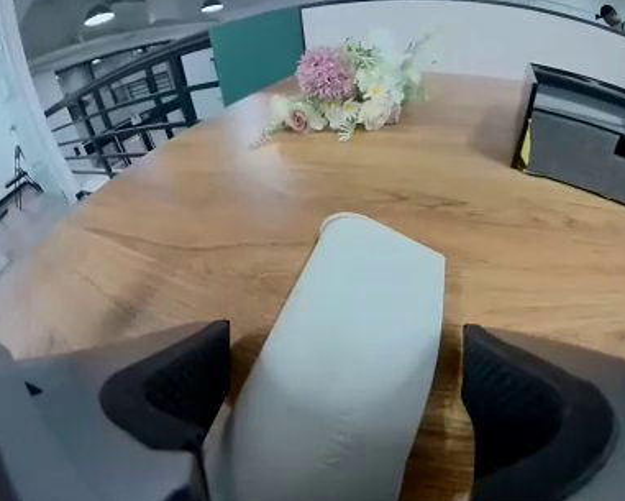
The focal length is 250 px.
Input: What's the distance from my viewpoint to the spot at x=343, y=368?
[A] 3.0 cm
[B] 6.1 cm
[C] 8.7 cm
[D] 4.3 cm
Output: C
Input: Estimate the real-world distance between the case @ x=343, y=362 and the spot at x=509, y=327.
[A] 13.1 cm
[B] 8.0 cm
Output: B
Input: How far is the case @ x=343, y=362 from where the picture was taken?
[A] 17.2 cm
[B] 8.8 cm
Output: B
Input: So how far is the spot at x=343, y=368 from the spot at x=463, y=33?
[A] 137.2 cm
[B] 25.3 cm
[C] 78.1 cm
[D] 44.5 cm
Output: C
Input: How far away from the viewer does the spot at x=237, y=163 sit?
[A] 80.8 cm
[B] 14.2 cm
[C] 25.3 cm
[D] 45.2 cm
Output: C
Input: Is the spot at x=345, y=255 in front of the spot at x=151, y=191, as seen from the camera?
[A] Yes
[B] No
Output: A
